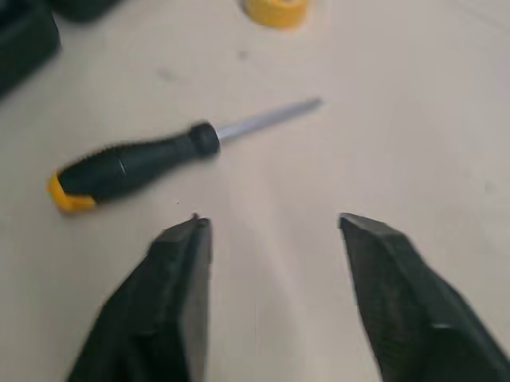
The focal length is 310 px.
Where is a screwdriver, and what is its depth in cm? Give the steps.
Position in the image: (151, 163)
Endpoints: (51, 196), (300, 102)
Span in pixels = √((300 − 51)² + (196 − 102)²) = 266 px
Physical span ≈ 15.9 cm
Distance = focal length × physical span ÷ span in pixels = 310 × 15.9 ÷ 266 = 18.5 cm
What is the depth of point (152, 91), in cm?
20.4
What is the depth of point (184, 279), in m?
0.06
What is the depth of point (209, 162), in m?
0.19
